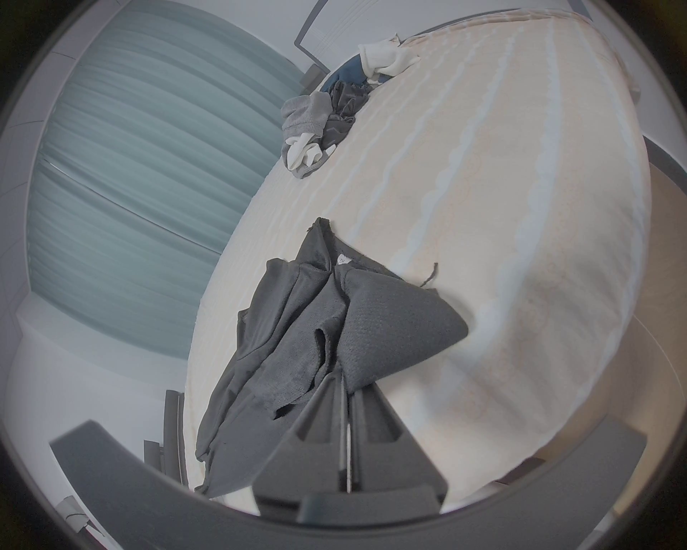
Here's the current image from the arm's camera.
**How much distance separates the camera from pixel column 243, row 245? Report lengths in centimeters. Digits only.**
64

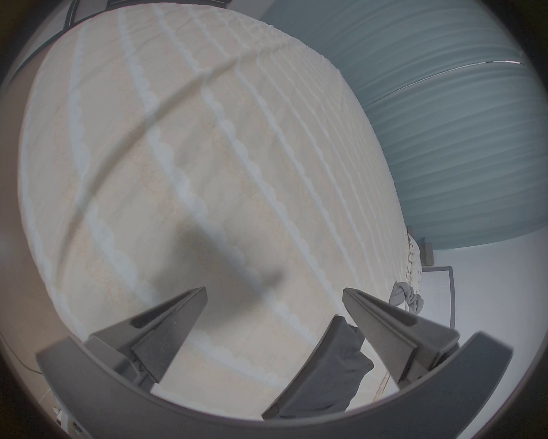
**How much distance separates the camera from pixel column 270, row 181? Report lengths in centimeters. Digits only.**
17

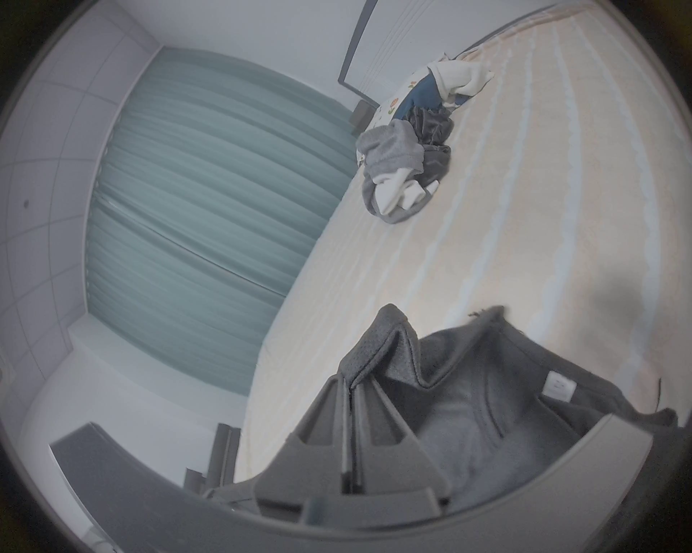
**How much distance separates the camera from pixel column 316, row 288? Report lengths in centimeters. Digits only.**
68

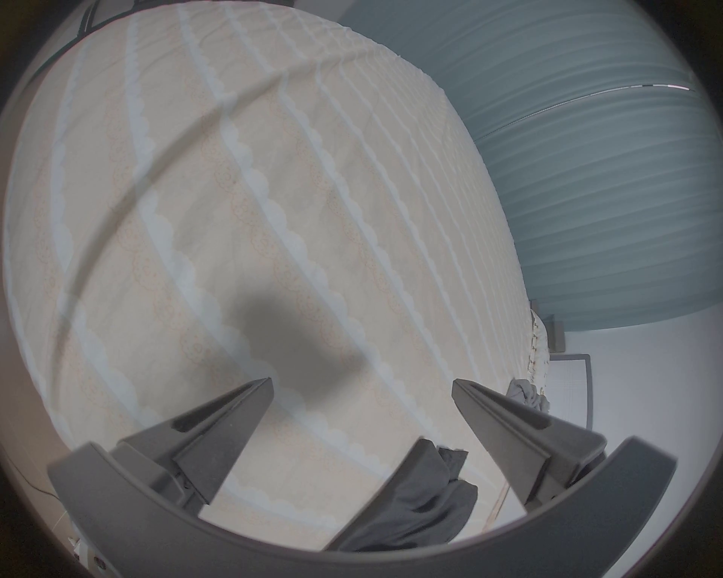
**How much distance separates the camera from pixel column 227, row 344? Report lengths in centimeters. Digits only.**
10

